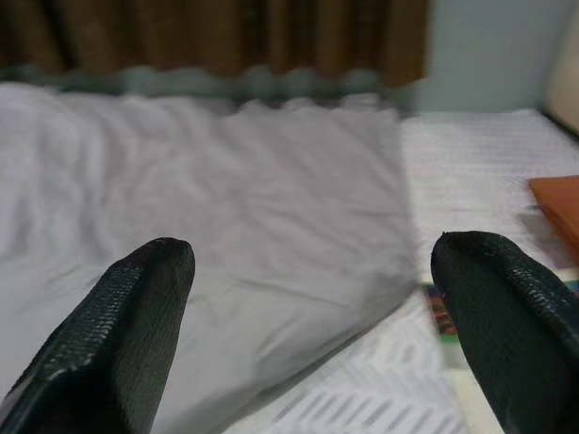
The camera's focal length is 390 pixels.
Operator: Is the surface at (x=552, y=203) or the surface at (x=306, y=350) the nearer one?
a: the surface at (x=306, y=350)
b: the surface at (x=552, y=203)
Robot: a
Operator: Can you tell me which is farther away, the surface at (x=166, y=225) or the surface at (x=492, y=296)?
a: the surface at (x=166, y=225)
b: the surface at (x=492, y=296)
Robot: a
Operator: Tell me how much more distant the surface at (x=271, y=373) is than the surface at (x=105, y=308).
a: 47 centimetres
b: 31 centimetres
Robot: b
